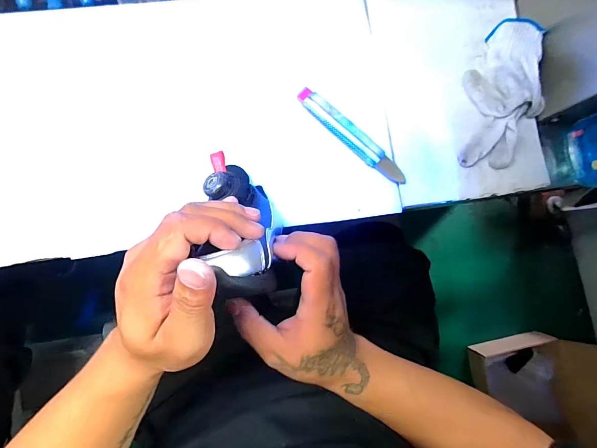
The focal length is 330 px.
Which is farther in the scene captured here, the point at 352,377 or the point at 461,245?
the point at 461,245

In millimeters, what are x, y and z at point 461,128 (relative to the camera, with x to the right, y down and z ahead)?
(208, -121, 416)

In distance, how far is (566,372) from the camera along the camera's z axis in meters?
1.058

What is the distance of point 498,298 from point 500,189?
0.845 meters

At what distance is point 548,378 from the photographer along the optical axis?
3.635 feet

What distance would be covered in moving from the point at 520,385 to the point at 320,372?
3.425ft

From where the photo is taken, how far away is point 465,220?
1122mm

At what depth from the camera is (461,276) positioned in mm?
1124

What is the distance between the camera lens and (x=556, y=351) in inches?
43.07

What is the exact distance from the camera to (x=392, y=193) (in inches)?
16.23

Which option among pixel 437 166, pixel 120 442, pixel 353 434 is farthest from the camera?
pixel 437 166

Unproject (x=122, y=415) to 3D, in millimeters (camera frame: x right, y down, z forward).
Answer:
(-136, 147, 252)

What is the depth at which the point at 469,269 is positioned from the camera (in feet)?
3.676

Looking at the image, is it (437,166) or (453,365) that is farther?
(453,365)

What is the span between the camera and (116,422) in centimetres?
25.1

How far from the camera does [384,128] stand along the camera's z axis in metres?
0.423

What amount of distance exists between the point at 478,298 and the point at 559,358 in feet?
1.051

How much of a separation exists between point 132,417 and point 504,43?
557 millimetres

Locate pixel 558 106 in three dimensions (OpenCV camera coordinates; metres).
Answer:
(0.319, -0.144, 0.400)

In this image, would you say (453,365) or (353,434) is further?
(453,365)

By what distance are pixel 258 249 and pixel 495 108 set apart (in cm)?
36.4

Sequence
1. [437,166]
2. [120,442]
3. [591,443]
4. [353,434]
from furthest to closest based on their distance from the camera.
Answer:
1. [591,443]
2. [437,166]
3. [353,434]
4. [120,442]
